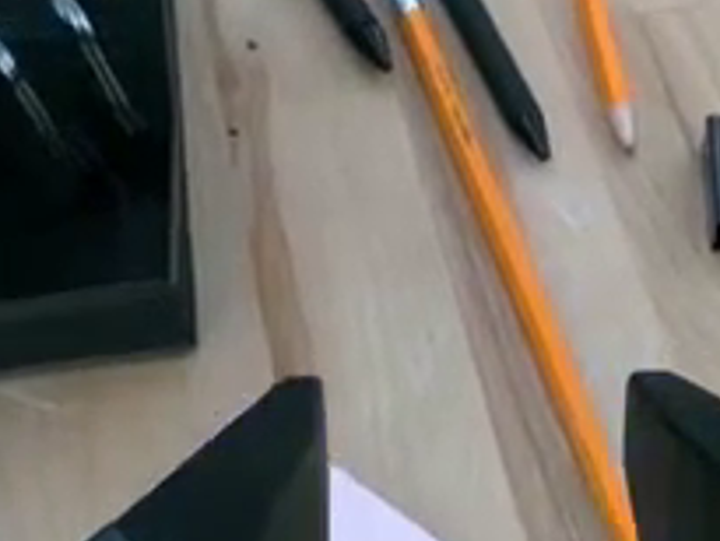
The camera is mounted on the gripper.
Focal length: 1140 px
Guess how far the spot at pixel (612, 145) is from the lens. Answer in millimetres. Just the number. 300
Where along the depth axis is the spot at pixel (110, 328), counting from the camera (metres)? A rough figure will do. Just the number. 0.25
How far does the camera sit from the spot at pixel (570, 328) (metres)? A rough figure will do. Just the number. 0.28
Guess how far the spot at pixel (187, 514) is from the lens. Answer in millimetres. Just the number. 77
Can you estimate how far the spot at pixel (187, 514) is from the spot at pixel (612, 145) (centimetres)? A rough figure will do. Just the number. 24
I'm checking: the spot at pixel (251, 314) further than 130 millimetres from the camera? yep
